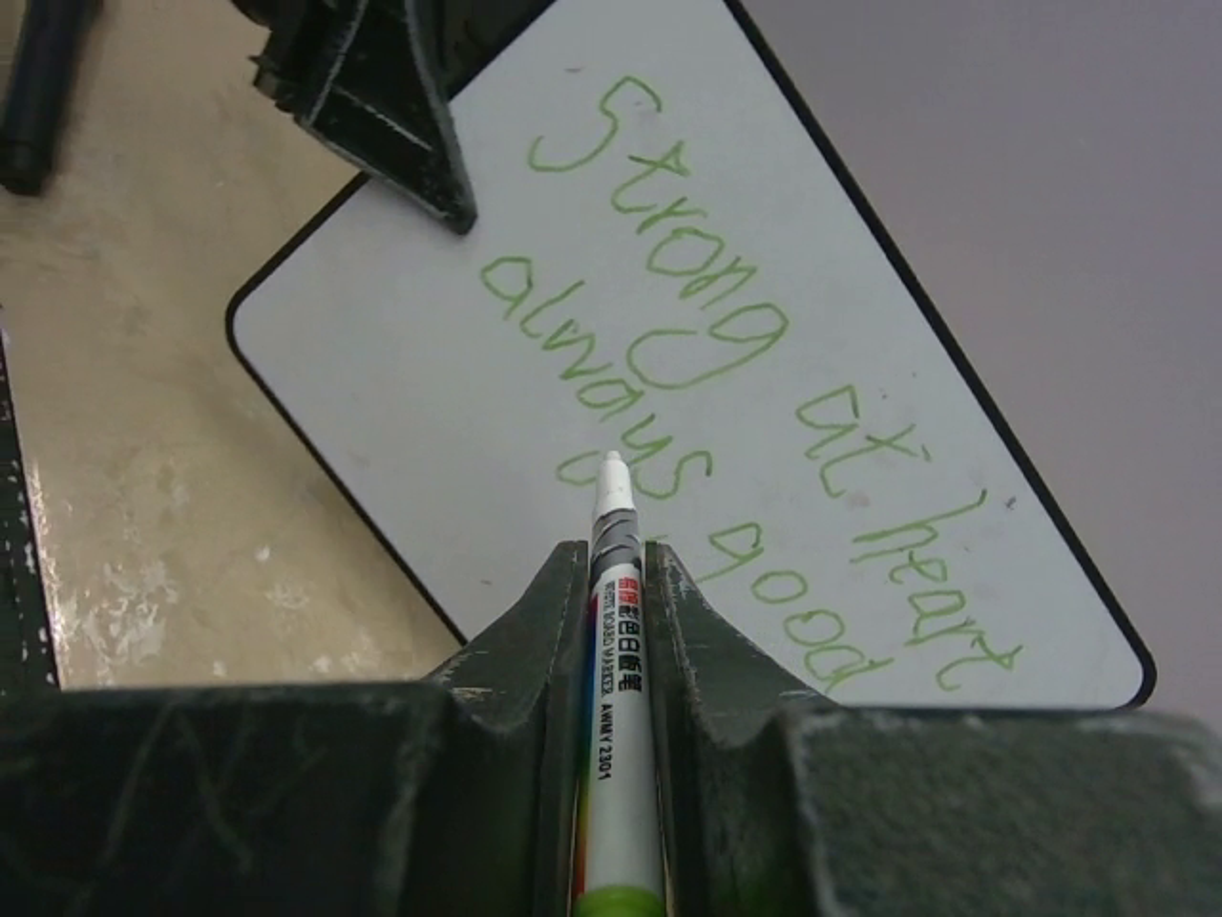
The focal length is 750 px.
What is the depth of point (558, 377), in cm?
36.4
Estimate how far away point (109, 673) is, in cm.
39.4
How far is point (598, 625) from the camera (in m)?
0.12
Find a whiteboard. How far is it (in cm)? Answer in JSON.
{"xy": [676, 291], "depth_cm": 34.3}
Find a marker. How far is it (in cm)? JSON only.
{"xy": [617, 858], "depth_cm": 8.4}
